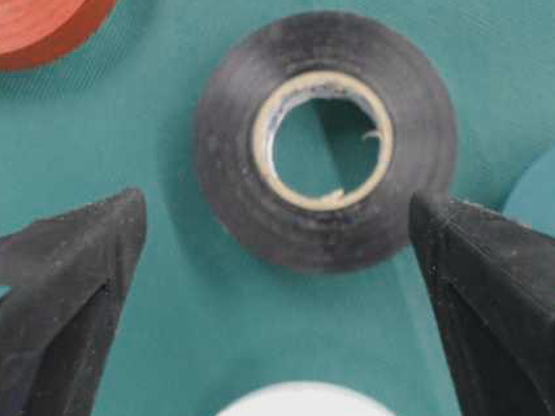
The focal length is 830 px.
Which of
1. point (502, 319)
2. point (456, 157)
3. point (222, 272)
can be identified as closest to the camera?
point (502, 319)

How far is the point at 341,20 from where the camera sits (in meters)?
0.221

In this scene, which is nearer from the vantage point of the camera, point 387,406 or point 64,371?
point 64,371

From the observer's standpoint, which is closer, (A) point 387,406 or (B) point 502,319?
(B) point 502,319

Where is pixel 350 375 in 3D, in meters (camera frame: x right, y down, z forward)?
(0.020, 0.046, 0.231)

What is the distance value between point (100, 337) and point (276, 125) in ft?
0.353

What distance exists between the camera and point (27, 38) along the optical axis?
229 mm

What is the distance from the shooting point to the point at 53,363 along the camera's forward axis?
13.3cm

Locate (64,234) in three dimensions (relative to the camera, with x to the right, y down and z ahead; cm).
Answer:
(-3.3, 0.4, 12.8)

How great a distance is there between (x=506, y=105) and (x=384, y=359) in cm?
7.9

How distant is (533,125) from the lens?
23.3 cm

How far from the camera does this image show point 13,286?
0.342 feet

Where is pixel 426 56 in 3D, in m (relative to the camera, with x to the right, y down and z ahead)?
(0.039, -0.040, 0.218)

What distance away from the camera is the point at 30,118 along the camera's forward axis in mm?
245

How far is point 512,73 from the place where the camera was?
0.235 m

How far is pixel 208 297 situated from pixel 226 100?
56 millimetres

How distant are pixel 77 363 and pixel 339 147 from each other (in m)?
0.123

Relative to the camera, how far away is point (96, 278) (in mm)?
135

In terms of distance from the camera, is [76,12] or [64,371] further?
[76,12]

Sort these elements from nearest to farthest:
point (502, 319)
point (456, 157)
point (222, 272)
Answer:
point (502, 319)
point (456, 157)
point (222, 272)

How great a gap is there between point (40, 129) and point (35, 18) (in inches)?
1.33

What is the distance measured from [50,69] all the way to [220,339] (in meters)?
0.096

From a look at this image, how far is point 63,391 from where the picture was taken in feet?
0.426
